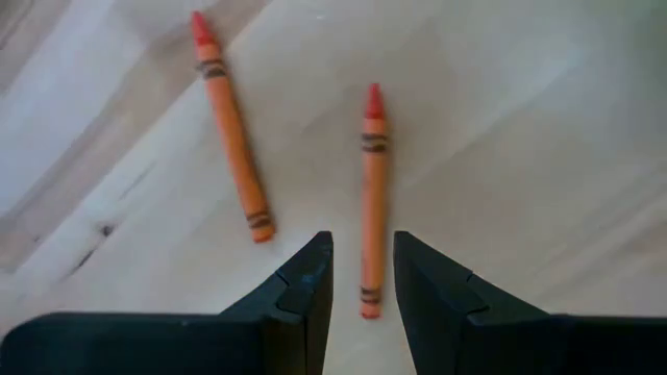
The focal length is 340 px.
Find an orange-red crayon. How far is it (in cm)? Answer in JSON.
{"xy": [373, 135], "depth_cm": 12.2}
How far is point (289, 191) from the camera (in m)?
0.136
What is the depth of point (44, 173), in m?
0.153
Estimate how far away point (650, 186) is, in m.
0.114
